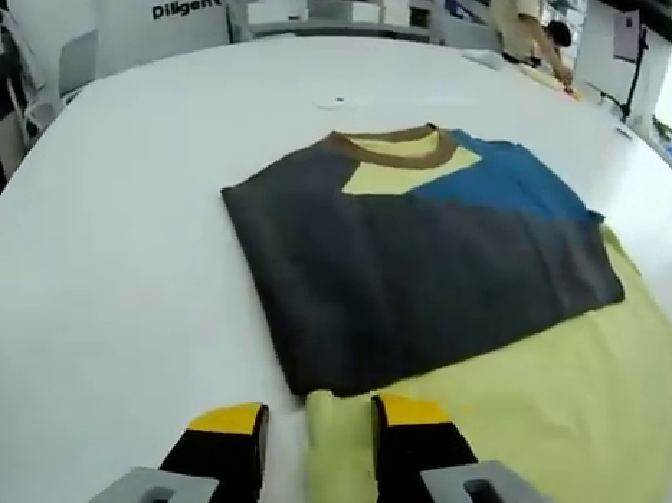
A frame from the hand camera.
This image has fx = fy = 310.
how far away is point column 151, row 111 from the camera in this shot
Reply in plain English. It's about 12.9 inches away.
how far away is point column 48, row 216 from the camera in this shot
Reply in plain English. It's about 6.6 inches away.
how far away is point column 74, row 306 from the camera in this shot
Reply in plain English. It's about 5.1 inches away.
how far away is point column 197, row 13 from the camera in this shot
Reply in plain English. It's about 61.8 inches away.
